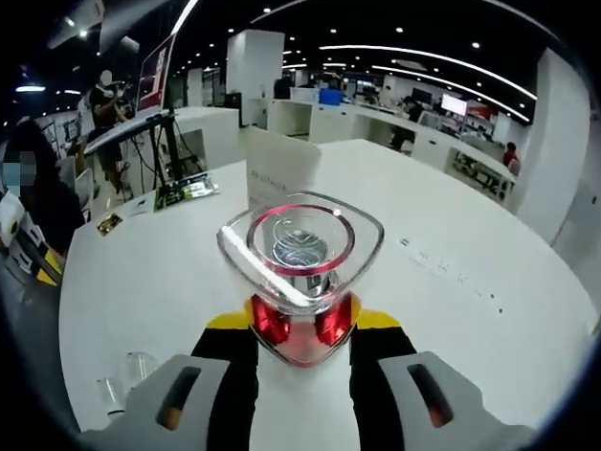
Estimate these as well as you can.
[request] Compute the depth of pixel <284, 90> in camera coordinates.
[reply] 2897 mm or so.
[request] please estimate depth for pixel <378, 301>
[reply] About 224 mm from the camera.
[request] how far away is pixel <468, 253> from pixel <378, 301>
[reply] Just about 243 mm.
